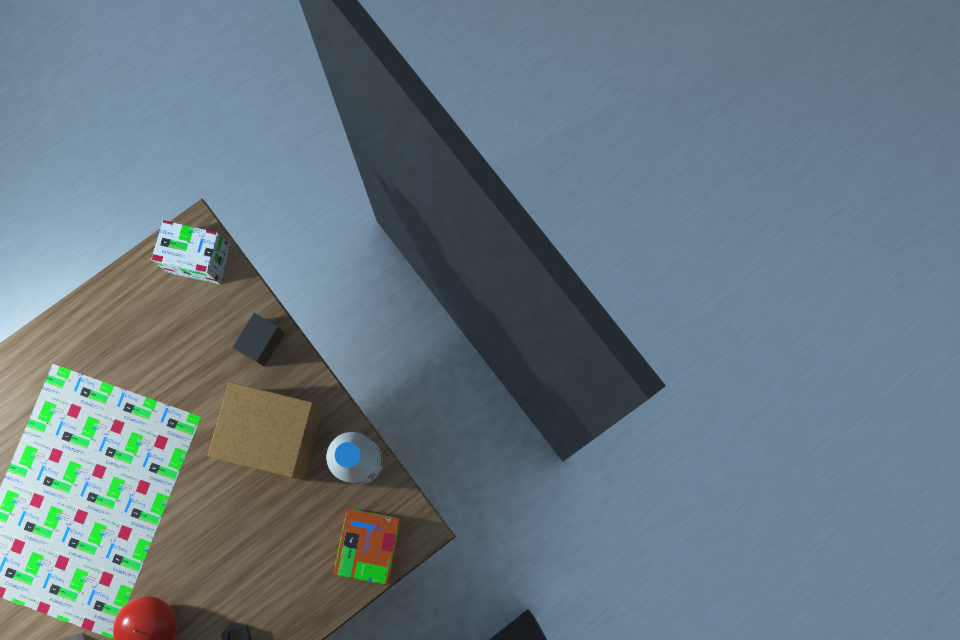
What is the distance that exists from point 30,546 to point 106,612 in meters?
0.131

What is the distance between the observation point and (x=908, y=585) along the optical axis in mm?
2064

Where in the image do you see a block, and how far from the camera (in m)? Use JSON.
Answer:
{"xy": [259, 339], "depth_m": 1.427}

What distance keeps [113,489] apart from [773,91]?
147.9cm

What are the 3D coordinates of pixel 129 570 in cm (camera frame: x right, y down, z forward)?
(-44.6, 31.9, 142.8)

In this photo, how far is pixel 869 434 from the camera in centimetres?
211.3

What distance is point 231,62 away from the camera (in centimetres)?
224.6

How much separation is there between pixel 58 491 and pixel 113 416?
0.383 ft

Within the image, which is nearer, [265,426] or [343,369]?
[265,426]

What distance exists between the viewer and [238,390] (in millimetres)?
1374

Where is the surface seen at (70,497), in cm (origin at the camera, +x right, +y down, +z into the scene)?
(-52.7, 22.8, 144.4)

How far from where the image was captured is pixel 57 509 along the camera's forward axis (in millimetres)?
1442

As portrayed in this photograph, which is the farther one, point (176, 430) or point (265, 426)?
point (176, 430)

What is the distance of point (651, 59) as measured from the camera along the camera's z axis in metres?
2.245

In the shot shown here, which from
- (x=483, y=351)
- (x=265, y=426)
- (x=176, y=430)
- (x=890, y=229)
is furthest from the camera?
(x=890, y=229)

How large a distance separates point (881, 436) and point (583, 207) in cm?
71.1

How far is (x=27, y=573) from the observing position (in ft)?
4.683

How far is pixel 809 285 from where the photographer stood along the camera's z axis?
216.4cm
